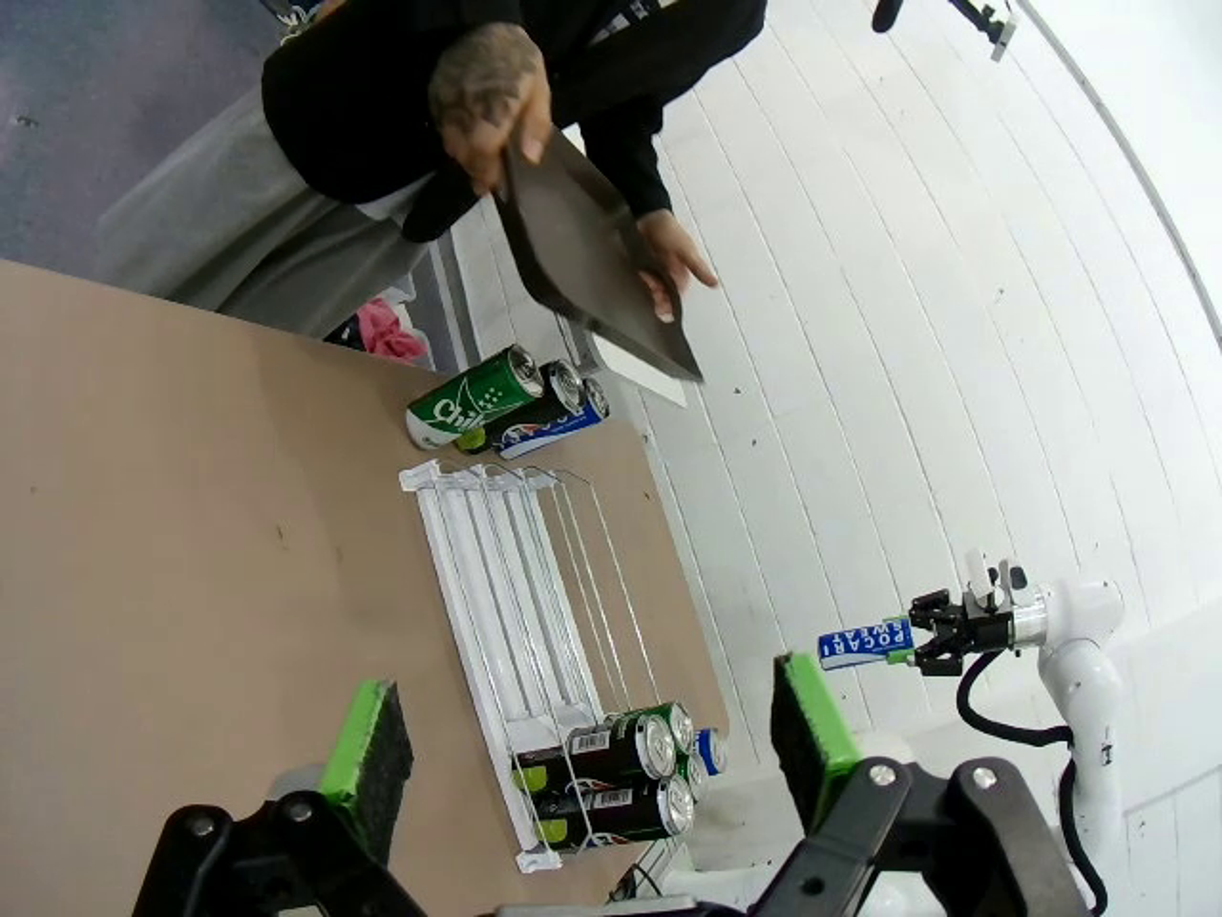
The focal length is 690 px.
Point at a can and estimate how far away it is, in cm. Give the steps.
Pixel: (506, 381)
Opposite edges: (459, 374), (485, 423)
Size in the image = sqrt((485 - 459)^2 + (423 - 374)^2) = 55 px
True size: about 4.9 cm
Distance from the camera = focal length * true size / size in the image = 690 * 4.9 / 55 = 61.5 cm
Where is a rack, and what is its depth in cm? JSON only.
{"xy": [520, 539], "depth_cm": 73.2}
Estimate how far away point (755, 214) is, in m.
2.178
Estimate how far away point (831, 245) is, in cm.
208.2
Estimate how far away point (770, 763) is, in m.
2.038
